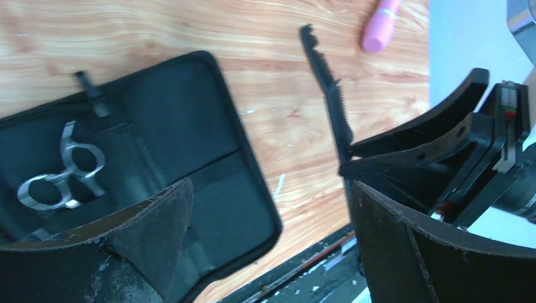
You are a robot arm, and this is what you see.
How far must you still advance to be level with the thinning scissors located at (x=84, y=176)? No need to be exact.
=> Around 0.04 m forward.
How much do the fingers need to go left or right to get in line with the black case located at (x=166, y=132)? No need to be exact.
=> Estimate: 0.09 m left.
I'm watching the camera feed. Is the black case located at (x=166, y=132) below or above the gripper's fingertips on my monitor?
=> In the frame, the black case located at (x=166, y=132) is above the gripper's fingertips.
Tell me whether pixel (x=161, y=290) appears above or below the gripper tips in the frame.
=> Pixel (x=161, y=290) appears below the gripper tips in the frame.
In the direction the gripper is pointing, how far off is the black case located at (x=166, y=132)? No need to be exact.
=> 0.09 m ahead.
